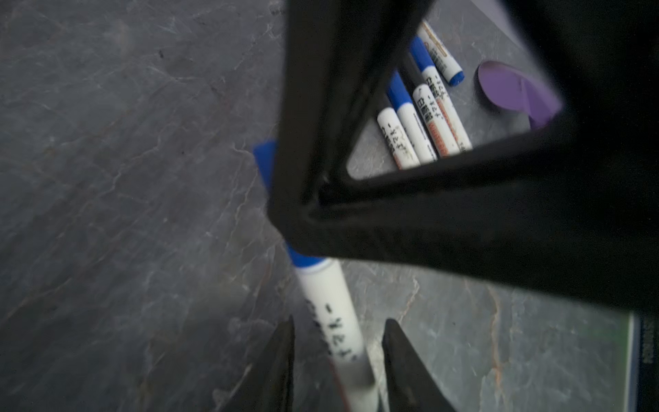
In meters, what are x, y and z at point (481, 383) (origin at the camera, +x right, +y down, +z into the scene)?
(0.083, 0.095, 0.130)

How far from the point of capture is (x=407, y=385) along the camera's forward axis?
0.229 feet

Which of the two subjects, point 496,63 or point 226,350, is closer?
point 226,350

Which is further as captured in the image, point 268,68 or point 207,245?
point 268,68

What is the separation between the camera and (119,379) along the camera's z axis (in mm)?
88

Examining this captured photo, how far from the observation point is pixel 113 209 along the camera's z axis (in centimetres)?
10.6

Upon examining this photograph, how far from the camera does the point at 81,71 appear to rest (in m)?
0.123

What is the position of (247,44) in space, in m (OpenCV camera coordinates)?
(-0.061, -0.104, 0.164)

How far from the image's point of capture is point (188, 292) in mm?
104

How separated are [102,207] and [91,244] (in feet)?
0.052

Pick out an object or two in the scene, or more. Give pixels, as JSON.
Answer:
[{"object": "white pen", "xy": [332, 315]}]

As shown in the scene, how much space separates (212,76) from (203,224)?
0.090 metres

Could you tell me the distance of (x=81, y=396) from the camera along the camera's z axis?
84 millimetres

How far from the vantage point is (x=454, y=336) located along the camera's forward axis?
0.135 m

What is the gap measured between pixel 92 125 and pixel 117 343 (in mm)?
97

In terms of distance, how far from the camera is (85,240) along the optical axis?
0.099 m

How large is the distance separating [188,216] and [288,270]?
55mm

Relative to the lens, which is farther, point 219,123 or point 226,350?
point 219,123
